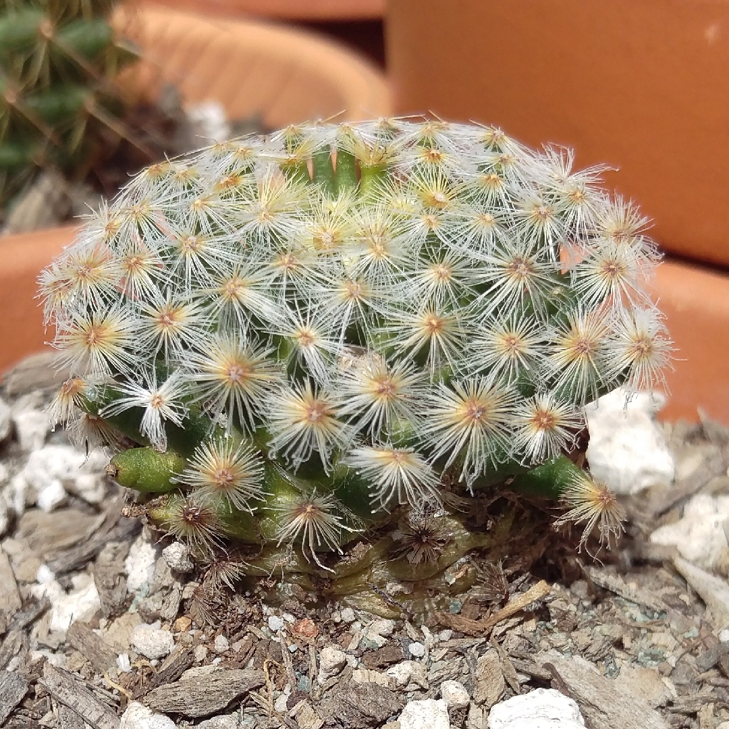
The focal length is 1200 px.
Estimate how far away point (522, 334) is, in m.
0.094
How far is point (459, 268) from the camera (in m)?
0.095
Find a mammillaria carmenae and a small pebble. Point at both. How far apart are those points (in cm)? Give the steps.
Mammillaria carmenae: at (352, 329), depth ≈ 9.4 cm
Small pebble: at (152, 641), depth ≈ 10.5 cm
Difference in the image plane ≈ 3.2 cm
Depth difference = 10.5 − 9.4 = 1.1 cm
Distance = √(difference in the image plane² + depth difference²) = √(3.2² + 1.1²) = 3.4 cm
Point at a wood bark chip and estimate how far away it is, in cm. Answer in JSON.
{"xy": [203, 692], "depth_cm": 10.1}
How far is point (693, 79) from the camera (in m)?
0.130
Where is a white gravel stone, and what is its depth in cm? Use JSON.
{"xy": [628, 443], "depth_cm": 12.3}
